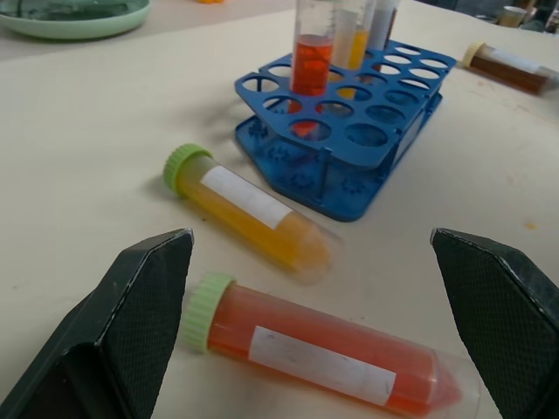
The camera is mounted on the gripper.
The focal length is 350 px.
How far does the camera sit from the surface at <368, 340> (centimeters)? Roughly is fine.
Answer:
approximately 14 cm
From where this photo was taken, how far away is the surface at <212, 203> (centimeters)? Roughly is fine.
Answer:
approximately 20 cm
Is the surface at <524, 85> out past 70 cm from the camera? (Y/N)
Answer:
N
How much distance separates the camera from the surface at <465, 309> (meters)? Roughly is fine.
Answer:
approximately 0.08 m
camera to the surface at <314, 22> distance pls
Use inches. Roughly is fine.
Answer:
approximately 8 in
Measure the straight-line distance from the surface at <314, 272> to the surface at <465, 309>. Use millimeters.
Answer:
approximately 103 mm
